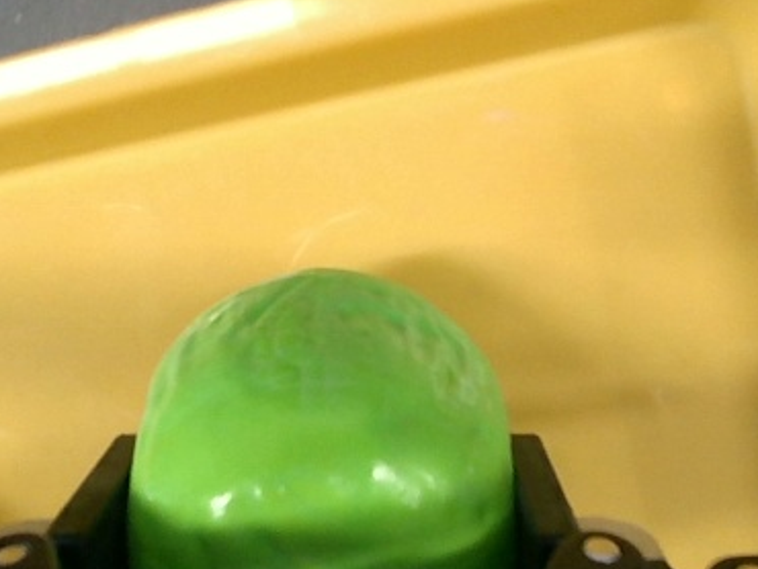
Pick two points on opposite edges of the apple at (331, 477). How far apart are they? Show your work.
True span ≈ 6.2 cm
Opposite edges: (132, 477), (515, 477)
Span in pixels = 515 - 132 = 383 px
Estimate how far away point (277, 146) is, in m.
0.192
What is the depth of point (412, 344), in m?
0.134
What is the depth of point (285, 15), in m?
0.172
